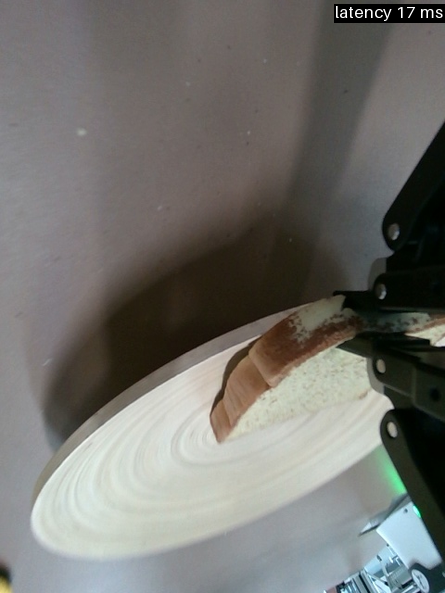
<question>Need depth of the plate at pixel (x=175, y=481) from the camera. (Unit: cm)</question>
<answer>Approx. 25.8 cm.</answer>
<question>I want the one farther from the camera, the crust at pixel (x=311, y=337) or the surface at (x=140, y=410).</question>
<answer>The surface at (x=140, y=410).</answer>
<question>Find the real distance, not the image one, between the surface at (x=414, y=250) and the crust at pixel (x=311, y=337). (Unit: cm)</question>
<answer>Approx. 5.1 cm.</answer>
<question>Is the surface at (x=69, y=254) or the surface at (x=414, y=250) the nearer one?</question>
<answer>The surface at (x=414, y=250).</answer>
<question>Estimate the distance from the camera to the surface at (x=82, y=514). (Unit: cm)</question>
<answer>Approx. 21.8 cm.</answer>
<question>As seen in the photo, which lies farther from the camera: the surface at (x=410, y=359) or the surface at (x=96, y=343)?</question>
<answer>The surface at (x=96, y=343).</answer>
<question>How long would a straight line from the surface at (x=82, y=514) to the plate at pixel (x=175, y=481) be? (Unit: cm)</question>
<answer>Approx. 6.6 cm.</answer>
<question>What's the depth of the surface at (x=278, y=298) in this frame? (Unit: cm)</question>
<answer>Approx. 21.1 cm.</answer>
